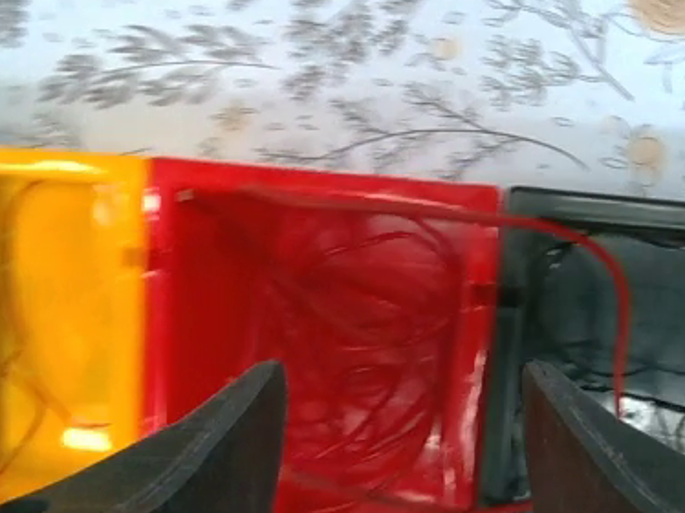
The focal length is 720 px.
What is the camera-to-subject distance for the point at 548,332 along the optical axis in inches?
11.60

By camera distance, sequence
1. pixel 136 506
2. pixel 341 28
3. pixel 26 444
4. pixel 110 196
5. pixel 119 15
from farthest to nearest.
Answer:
1. pixel 26 444
2. pixel 119 15
3. pixel 341 28
4. pixel 110 196
5. pixel 136 506

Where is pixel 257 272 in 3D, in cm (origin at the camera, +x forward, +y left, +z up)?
(31.9, 3.7, -0.7)

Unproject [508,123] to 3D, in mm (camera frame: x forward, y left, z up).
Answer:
(297, -69, 55)

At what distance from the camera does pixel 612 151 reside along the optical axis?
287 millimetres

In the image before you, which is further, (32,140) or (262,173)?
(32,140)

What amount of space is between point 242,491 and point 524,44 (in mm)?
236

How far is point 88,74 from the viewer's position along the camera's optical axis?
34.0cm

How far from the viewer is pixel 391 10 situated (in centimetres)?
30.5

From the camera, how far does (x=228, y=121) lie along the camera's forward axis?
0.326 m

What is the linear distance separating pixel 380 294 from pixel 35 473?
0.192 meters

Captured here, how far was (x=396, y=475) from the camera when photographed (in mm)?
316

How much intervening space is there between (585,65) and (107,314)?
0.787 ft

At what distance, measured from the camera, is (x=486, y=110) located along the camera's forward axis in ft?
0.979

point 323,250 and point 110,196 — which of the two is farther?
point 323,250

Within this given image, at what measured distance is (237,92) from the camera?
32.4 cm

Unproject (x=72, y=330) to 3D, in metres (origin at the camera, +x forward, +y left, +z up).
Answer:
(0.349, 0.126, -0.035)

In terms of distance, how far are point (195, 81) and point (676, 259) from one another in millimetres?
220

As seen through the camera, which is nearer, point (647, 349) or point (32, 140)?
point (647, 349)

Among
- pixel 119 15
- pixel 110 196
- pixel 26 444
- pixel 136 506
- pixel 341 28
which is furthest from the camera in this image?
pixel 26 444

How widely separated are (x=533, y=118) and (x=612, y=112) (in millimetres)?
32

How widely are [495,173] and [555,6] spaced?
7.1cm

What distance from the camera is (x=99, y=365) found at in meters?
0.348
